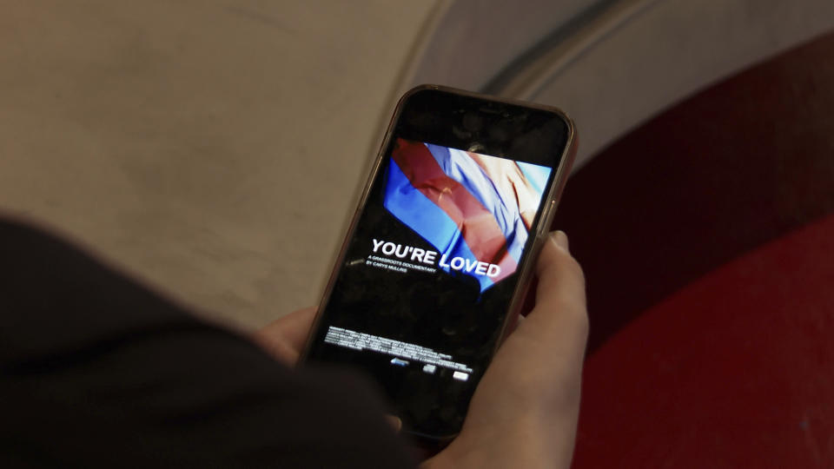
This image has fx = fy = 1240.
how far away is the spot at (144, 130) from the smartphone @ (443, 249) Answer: around 17.8 centimeters
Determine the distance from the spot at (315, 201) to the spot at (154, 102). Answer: around 9.2 centimeters
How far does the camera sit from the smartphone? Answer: around 49.9 centimeters
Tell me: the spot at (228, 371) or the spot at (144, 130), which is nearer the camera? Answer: the spot at (228, 371)
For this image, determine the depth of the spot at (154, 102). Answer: around 59.9 centimeters
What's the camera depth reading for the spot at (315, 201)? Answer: around 59.7 centimeters
